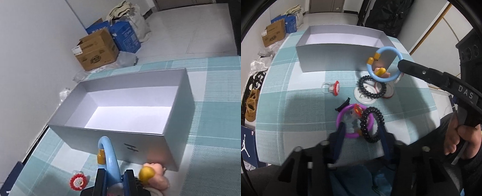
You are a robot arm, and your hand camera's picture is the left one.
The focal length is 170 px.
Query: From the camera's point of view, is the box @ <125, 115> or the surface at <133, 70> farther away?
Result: The more distant is the surface at <133, 70>.
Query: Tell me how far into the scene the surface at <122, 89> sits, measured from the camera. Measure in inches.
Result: The camera is 10.3in from the surface at <122, 89>.
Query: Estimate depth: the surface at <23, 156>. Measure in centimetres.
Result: The camera is 96.5cm from the surface at <23, 156>.
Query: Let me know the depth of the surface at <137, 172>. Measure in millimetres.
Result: Looks like 183mm.
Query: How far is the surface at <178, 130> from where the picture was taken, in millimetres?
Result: Estimated at 155mm.
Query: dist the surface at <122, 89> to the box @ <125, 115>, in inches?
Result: Estimated: 1.6in.
